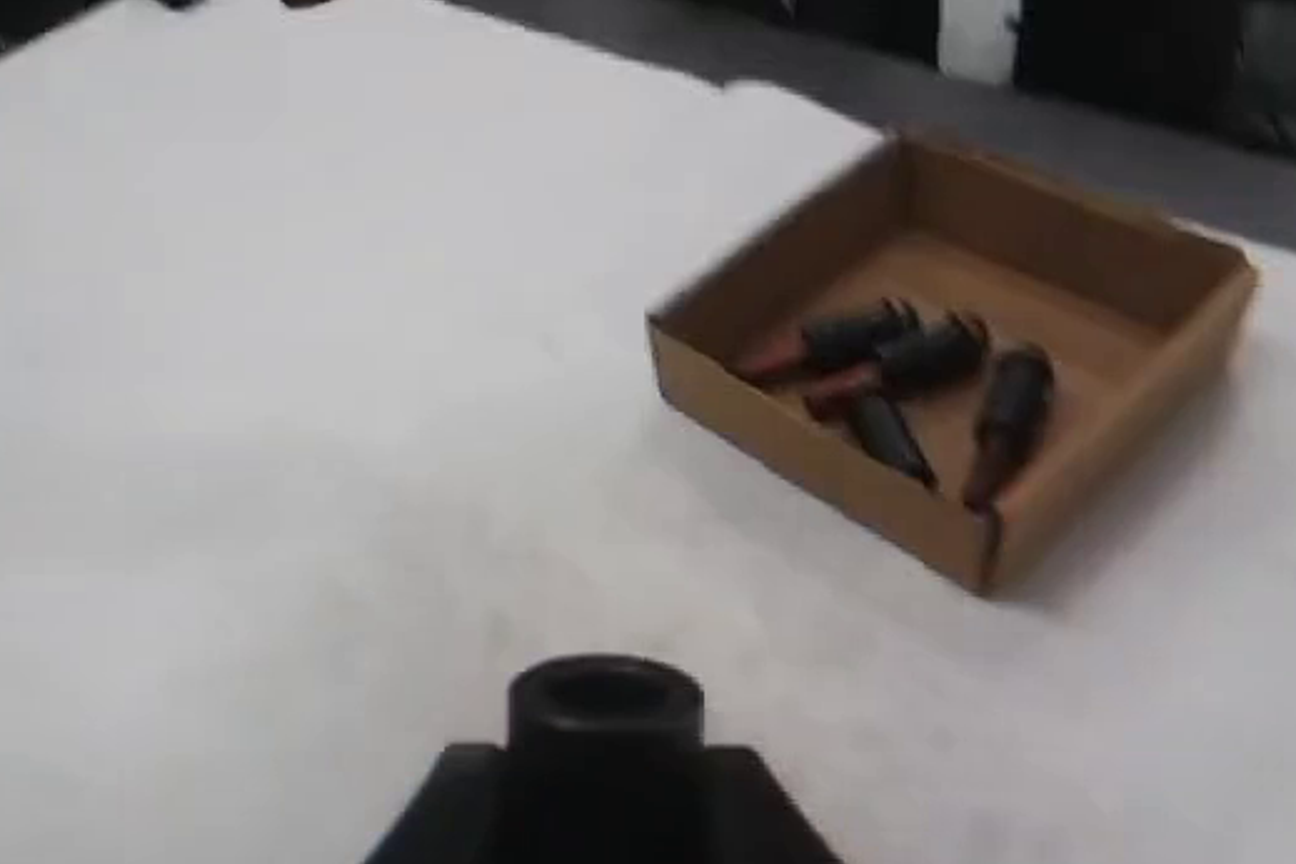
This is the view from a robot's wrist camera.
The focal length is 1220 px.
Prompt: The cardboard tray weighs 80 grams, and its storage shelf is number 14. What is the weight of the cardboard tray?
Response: The cardboard tray weighs 80 grams.

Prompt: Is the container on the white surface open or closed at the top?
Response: It is open at the top.

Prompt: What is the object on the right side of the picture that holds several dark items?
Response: A shallow cardboard box

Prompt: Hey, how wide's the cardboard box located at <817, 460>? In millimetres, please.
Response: 159 millimetres

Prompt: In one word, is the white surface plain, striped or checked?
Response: Plain

